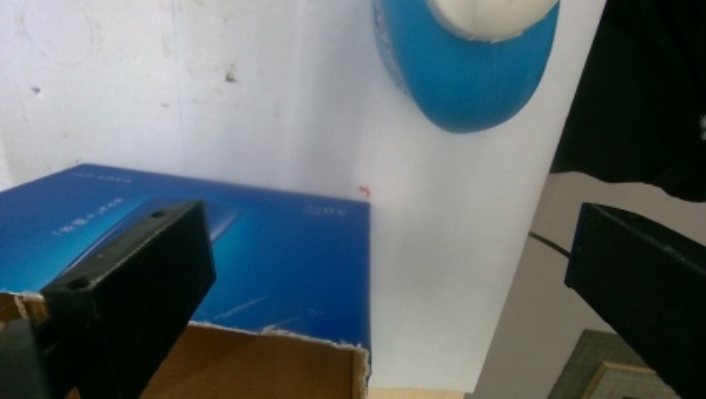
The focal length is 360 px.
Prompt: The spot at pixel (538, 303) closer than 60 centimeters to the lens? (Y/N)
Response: N

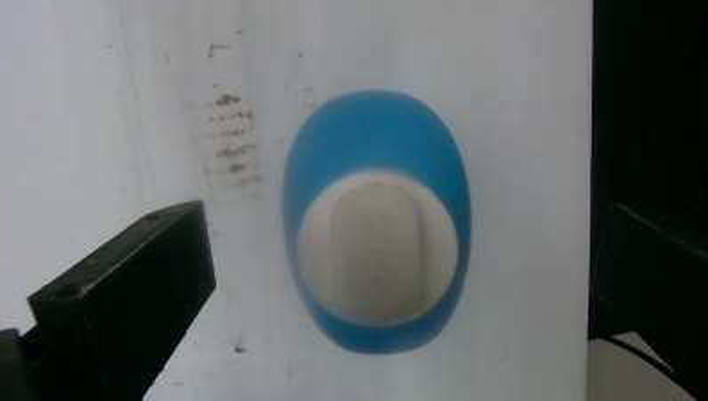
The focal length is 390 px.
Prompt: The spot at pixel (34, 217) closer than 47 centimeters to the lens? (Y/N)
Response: Y

